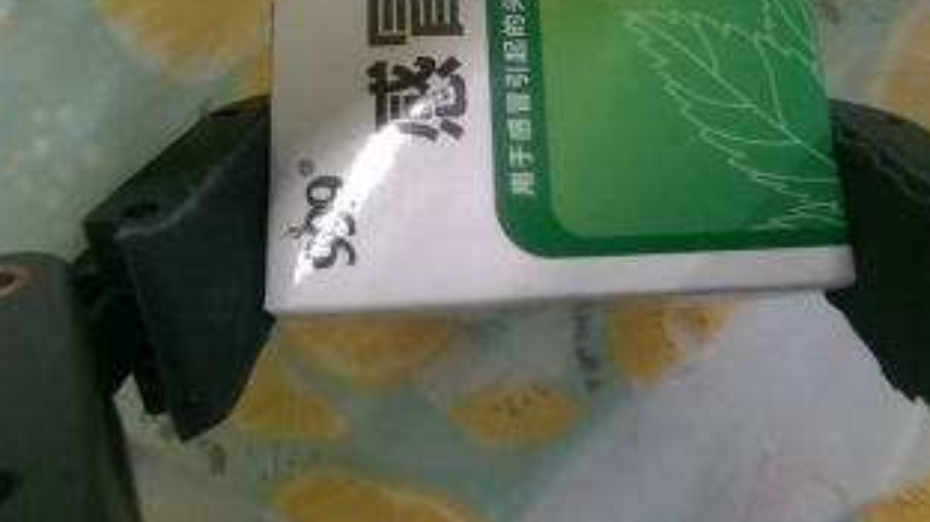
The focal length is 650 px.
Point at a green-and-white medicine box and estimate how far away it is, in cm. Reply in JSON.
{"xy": [552, 123], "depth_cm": 7.4}
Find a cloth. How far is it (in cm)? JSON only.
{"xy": [561, 425], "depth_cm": 15.8}
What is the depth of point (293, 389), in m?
0.15
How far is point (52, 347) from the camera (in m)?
0.06
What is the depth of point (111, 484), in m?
0.05
